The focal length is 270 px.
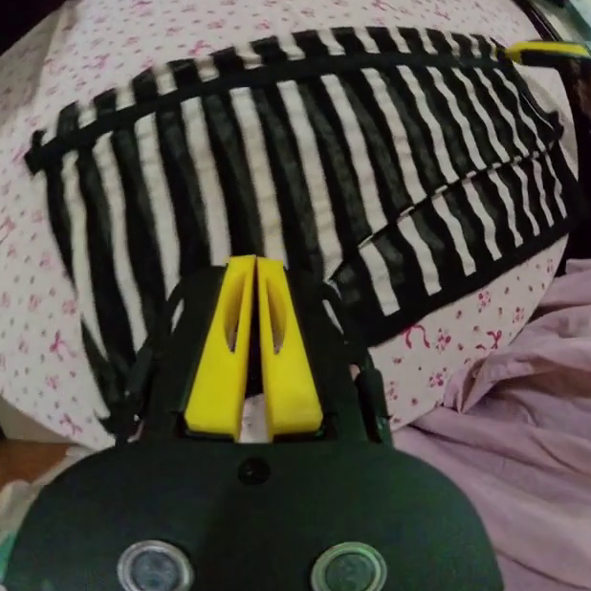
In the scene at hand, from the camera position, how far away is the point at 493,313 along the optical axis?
0.851ft

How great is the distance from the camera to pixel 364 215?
226mm

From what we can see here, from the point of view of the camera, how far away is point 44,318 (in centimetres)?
20.8

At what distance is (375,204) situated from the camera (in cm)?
22.7

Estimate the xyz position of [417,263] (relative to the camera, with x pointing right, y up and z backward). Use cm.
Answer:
(10.8, 2.6, -22.6)

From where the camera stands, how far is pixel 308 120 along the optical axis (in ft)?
0.696

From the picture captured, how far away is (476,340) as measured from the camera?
259 millimetres

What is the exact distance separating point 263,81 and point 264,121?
52 millimetres

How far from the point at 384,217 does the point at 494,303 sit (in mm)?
166

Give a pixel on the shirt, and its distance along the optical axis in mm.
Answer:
(291, 151), 213 mm

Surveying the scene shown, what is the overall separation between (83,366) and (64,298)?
7.3 centimetres

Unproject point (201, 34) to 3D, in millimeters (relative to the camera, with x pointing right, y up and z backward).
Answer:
(-99, 302, -206)

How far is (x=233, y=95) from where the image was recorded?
0.656 feet

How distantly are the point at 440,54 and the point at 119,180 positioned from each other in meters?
0.401

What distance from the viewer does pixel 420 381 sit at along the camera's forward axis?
0.253m
